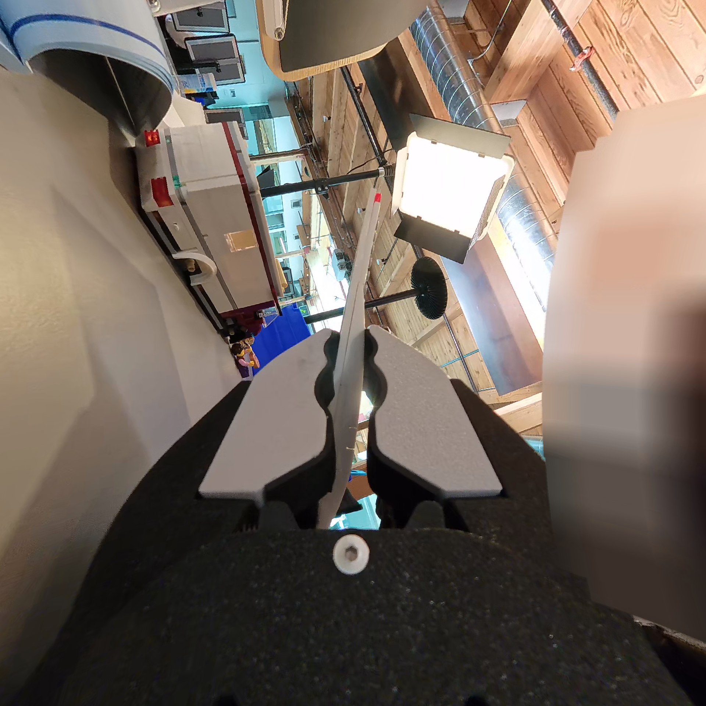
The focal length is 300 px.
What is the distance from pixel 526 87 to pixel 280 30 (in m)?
3.10

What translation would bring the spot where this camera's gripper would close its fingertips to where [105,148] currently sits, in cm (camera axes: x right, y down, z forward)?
(-12.2, -9.1, 0.2)

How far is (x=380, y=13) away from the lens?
44.6 cm

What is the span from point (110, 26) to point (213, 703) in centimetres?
16.0

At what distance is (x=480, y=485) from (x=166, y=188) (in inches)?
8.07

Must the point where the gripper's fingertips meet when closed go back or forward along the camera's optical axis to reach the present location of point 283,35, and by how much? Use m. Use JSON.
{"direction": "forward", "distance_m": 0.249}

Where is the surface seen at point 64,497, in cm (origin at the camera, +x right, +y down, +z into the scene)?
(-6.5, 3.3, 6.7)

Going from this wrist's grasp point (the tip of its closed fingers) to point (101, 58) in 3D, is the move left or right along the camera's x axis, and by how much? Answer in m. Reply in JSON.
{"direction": "left", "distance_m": 0.153}

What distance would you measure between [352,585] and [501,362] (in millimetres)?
2600

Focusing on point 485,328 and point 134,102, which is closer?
point 134,102

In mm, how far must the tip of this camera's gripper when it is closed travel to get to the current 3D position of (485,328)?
2518

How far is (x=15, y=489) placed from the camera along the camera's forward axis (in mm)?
57

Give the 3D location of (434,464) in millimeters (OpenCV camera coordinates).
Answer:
(19, 26, 69)

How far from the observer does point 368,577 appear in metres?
0.05

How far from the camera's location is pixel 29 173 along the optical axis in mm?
87

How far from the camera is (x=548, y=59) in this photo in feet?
7.40

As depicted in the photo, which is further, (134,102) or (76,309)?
(134,102)

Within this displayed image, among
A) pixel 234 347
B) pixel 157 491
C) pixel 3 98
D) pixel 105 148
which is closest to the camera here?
pixel 157 491

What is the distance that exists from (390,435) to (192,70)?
2.82 meters

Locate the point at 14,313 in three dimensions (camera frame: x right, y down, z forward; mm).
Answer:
(-78, -9, 68)

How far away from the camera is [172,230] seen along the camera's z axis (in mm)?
181

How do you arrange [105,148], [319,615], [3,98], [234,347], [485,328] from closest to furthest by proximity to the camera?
[319,615], [3,98], [105,148], [234,347], [485,328]

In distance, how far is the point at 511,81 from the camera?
2322 mm

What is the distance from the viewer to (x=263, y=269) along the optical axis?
23.3cm

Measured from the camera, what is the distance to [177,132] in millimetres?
187

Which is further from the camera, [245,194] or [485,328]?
[485,328]

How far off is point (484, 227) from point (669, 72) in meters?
2.18
